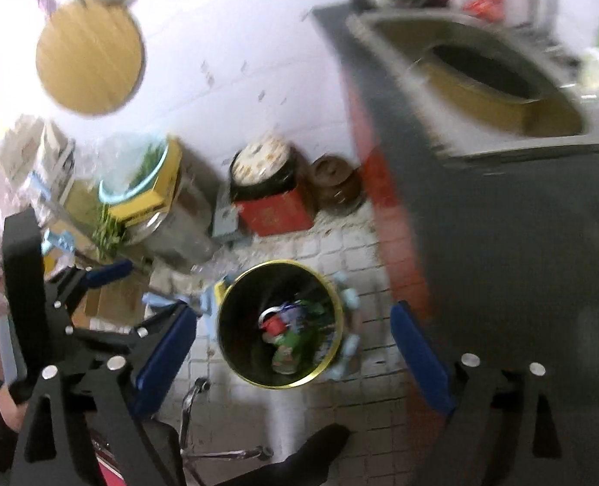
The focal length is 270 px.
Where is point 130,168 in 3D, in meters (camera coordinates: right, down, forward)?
(-0.590, -0.257, 0.766)

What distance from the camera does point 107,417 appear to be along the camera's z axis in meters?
0.04

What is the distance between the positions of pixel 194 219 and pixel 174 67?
1.966ft

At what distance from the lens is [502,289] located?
6.07 inches

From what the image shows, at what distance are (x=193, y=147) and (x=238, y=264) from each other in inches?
21.25

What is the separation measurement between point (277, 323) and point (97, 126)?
3.475 feet

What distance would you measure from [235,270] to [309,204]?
1.337 feet

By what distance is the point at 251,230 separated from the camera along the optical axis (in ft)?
3.64

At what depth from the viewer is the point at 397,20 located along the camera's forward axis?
0.40 metres

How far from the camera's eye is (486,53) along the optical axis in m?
0.35

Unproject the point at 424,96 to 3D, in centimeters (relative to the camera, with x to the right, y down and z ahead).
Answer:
(14.6, -16.9, 25.0)

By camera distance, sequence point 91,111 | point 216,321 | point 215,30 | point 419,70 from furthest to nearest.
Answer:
point 91,111 → point 215,30 → point 216,321 → point 419,70

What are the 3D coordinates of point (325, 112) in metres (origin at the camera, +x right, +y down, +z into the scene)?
(0.101, -0.489, 0.909)

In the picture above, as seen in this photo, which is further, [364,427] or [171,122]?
[171,122]

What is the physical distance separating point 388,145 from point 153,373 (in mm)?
259

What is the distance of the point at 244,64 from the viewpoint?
0.71m

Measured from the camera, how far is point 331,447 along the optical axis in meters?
0.67

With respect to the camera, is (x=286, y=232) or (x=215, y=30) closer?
(x=215, y=30)

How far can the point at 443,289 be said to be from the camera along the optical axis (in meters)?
0.17

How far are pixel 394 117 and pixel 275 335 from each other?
55.6cm

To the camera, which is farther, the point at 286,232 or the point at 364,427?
the point at 286,232

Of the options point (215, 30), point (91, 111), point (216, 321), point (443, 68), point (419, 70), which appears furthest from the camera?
point (91, 111)

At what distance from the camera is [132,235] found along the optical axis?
33.67 inches
